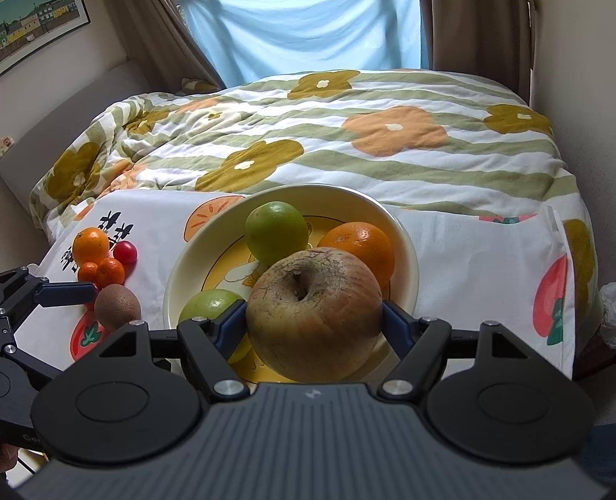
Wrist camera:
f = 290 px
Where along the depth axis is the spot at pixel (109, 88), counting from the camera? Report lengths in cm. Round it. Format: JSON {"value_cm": 117}
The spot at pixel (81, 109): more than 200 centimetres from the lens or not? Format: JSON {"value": false}
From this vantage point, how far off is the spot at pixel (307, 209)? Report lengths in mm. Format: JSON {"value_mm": 275}
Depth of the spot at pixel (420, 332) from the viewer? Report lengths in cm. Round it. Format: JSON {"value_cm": 9}
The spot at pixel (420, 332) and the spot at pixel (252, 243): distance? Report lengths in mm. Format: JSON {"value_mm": 167}
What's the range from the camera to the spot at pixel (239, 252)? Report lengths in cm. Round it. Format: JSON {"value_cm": 27}
